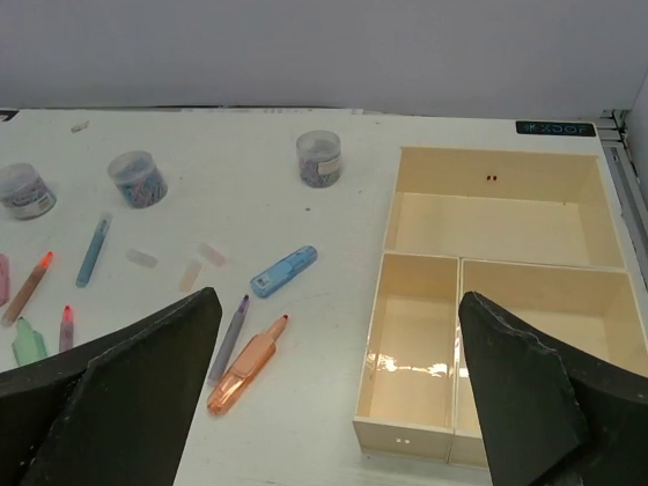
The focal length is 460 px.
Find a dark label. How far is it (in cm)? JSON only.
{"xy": [556, 127], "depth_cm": 66.2}
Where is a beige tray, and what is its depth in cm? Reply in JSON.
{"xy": [503, 263], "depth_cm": 41.9}
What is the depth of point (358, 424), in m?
0.337
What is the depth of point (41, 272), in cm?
54.9
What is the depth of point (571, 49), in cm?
62.8
